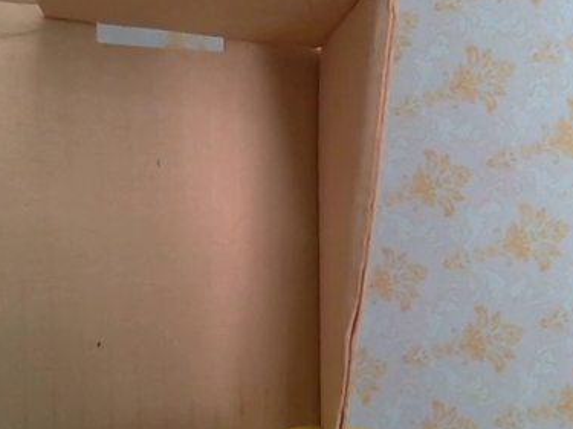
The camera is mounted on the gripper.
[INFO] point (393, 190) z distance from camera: 532 mm
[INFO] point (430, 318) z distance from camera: 520 mm
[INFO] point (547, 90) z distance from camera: 486 mm
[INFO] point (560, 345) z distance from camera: 482 mm
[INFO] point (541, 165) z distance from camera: 487 mm
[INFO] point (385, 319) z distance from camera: 535 mm
